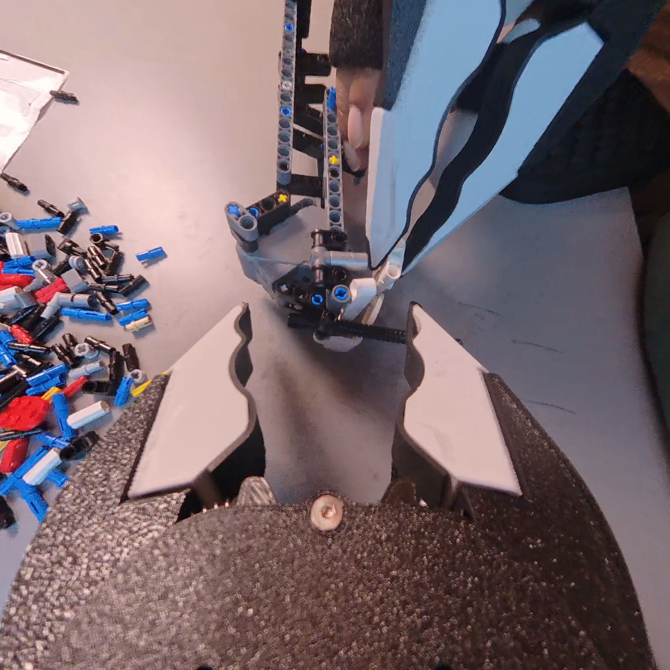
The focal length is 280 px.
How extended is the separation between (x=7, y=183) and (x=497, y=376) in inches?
12.09

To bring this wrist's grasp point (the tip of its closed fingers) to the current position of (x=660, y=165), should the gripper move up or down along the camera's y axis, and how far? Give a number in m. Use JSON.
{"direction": "up", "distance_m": 0.121}

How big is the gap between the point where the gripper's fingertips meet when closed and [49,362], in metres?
0.159

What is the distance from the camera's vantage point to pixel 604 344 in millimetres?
187

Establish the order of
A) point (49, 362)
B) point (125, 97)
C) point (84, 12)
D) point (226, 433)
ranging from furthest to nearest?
point (84, 12) > point (125, 97) > point (49, 362) > point (226, 433)

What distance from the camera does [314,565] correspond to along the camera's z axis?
45 mm

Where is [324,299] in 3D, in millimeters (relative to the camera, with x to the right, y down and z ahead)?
(-5, -16, 123)

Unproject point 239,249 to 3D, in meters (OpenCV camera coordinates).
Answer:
(-0.044, -0.039, 0.129)

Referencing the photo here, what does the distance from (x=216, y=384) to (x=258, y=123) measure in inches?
8.90

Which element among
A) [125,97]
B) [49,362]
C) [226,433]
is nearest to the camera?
[226,433]

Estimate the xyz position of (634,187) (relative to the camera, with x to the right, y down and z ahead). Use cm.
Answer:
(25.8, -12.7, 24.2)

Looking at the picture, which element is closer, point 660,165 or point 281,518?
point 281,518

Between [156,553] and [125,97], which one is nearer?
[156,553]

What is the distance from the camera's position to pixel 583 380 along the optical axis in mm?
179

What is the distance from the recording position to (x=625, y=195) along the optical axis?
228 millimetres

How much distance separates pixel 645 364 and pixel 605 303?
0.152 ft

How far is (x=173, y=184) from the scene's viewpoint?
197mm

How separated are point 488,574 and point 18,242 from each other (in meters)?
0.264

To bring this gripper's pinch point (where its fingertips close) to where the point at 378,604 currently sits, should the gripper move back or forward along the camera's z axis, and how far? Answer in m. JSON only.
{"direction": "back", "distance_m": 0.111}

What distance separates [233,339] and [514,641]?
100 millimetres

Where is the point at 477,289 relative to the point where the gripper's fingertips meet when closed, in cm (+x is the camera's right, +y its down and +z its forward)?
(9.7, -1.7, 4.0)

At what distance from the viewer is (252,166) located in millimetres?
207

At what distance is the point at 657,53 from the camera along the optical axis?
271mm

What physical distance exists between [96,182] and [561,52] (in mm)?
259

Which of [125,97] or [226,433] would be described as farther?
[125,97]

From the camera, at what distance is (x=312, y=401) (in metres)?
0.162

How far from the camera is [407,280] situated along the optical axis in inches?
7.48
